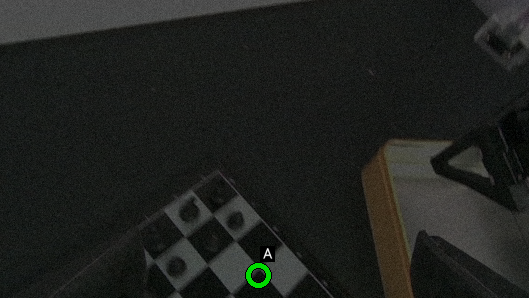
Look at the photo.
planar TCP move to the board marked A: Left by 1.9 centimetres, down by 18.2 centimetres
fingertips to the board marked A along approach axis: 15.8 centimetres
